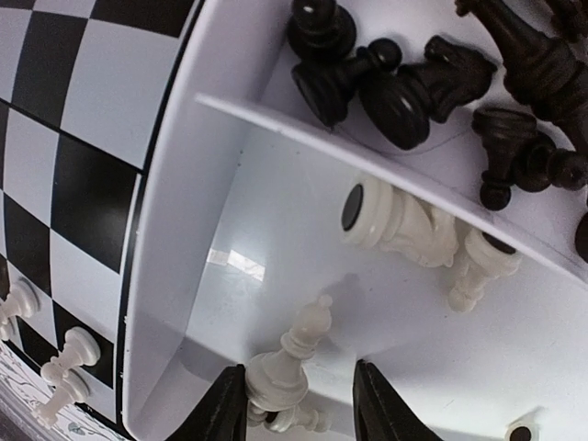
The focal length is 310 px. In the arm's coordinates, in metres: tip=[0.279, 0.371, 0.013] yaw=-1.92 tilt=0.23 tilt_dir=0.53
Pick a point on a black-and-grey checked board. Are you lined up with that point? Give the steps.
Black-and-grey checked board: at (83, 92)
Where the gripper would land: (299, 379)
Error right in the image ≈ -0.053 m
Error up in the image ≈ 0.091 m
Image right, in the arm's axes = (cos(yaw), sin(yaw)) = (cos(-1.92), sin(-1.92)) = (-0.342, -0.940)
Image up, in the arm's axes = (-sin(yaw), cos(yaw)) = (0.940, -0.342)
Move = error right × image right + error up × image up = -0.053 × (-0.342, -0.940) + 0.091 × (0.940, -0.342) = (0.104, 0.019) m
Goal = tip + move = (0.279, 0.371) + (0.104, 0.019) = (0.383, 0.390) m
Distance to move = √(0.104² + 0.019²) = 0.106 m
Lined up (within 0.02 m)? 0.106 ≥ 0.02, so no
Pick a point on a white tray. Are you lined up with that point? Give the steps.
White tray: at (184, 230)
Where the gripper would land: (299, 379)
Error right in the image ≈ -0.021 m
Error up in the image ≈ 0.056 m
Image right, in the arm's axes = (cos(yaw), sin(yaw)) = (cos(-1.92), sin(-1.92)) = (-0.342, -0.940)
Image up, in the arm's axes = (-sin(yaw), cos(yaw)) = (0.940, -0.342)
Move = error right × image right + error up × image up = -0.021 × (-0.342, -0.940) + 0.056 × (0.940, -0.342) = (0.060, 0.001) m
Goal = tip + move = (0.279, 0.371) + (0.060, 0.001) = (0.339, 0.372) m
Distance to move = √(0.060² + 0.001²) = 0.060 m
Lined up (within 0.02 m)? 0.060 ≥ 0.02, so no
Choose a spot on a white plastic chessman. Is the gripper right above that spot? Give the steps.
White plastic chessman: at (292, 354)
Where the gripper would land: (299, 379)
Error right in the image ≈ -0.001 m
Error up in the image ≈ 0.017 m
Image right, in the arm's axes = (cos(yaw), sin(yaw)) = (cos(-1.92), sin(-1.92)) = (-0.342, -0.940)
Image up, in the arm's axes = (-sin(yaw), cos(yaw)) = (0.940, -0.342)
Move = error right × image right + error up × image up = -0.001 × (-0.342, -0.940) + 0.017 × (0.940, -0.342) = (0.016, -0.005) m
Goal = tip + move = (0.279, 0.371) + (0.016, -0.005) = (0.295, 0.366) m
Distance to move = √(0.016² + (-0.005)²) = 0.017 m
Lined up (within 0.02 m)? 0.017 < 0.02, so yes
